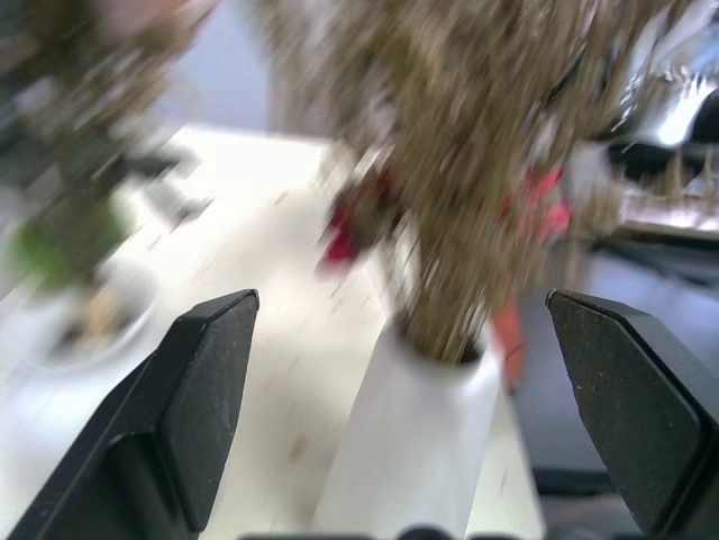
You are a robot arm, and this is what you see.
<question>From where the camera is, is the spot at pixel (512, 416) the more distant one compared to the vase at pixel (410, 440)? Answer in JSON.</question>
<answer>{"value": true}</answer>
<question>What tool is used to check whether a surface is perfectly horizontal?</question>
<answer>A spirit level</answer>
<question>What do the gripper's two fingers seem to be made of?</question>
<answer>They seem to be made of black plastic.</answer>
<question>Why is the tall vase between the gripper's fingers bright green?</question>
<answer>It isn't green; it's white.</answer>
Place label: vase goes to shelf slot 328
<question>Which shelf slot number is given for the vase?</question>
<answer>Slot 328</answer>
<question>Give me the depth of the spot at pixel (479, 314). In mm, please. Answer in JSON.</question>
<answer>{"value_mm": 146}</answer>
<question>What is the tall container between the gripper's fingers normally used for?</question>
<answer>It is normally used for holding flowers or dried stems.</answer>
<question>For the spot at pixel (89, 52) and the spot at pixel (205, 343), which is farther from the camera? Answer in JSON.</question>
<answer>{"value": "spot at pixel (89, 52)"}</answer>
